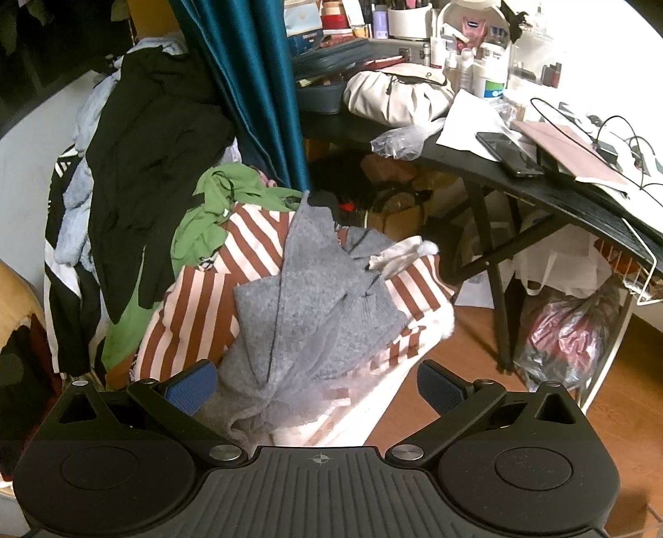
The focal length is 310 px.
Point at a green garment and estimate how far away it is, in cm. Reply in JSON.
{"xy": [199, 236], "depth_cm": 45.1}
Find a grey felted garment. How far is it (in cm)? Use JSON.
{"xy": [311, 322], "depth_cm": 41.2}
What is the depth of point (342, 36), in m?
0.619
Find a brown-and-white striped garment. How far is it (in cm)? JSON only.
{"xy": [194, 325], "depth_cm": 39.9}
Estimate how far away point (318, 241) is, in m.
0.522
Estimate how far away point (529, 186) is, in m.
0.436
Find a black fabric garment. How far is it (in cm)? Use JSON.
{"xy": [164, 128], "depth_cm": 42.0}
